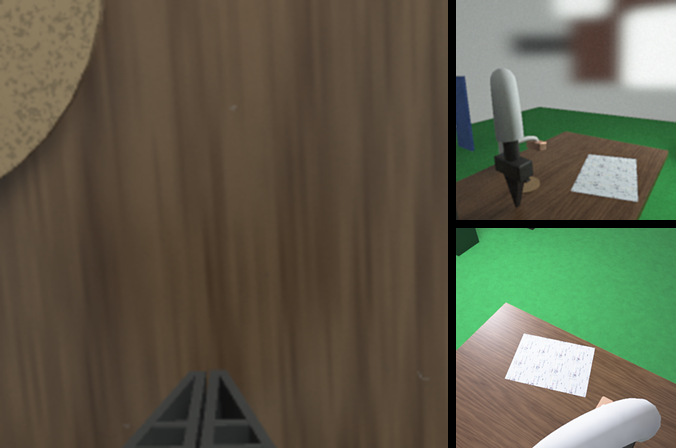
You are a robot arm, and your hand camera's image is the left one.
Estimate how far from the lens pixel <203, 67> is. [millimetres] Pixel <203, 67> sits about 156 mm away.
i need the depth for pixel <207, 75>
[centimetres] That's 15.6 cm.
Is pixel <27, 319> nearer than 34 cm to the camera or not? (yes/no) yes
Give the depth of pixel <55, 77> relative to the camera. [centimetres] 15.4 cm.
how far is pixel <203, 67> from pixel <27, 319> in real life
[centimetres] Somewhere around 6.7 cm.
